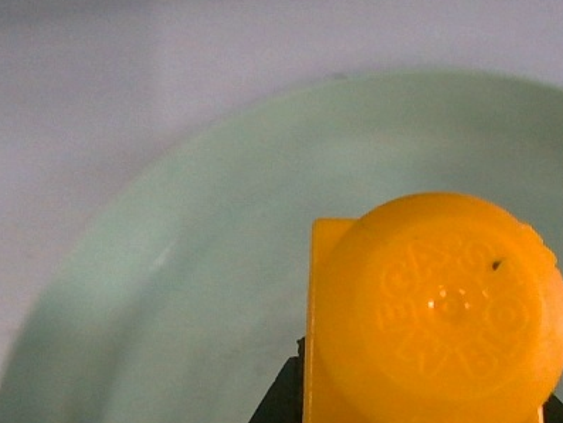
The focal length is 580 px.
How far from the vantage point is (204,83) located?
18.1cm

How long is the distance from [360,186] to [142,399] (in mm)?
75

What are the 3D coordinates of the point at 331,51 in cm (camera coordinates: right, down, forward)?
(1.5, -4.8, 17.8)

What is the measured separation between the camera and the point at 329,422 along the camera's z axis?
70mm

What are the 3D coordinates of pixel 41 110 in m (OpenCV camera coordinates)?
(-0.073, -0.031, 0.188)

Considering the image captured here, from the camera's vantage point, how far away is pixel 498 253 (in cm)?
6.6

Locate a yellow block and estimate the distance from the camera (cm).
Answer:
(448, 327), 6.2 cm

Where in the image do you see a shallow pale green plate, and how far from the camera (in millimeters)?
[152, 327], 147 millimeters

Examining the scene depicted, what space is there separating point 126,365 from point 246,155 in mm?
61

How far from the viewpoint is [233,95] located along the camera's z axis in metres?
0.177

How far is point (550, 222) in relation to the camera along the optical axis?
13.9 cm

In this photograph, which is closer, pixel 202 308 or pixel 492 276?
pixel 492 276

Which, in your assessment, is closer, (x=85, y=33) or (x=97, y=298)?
(x=97, y=298)

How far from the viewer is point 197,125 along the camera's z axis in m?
0.175

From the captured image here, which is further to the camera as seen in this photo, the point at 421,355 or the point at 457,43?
the point at 457,43

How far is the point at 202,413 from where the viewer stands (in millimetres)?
135

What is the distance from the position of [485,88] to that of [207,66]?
0.280 ft

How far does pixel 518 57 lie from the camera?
16.7 cm

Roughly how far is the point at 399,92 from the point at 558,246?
0.184ft
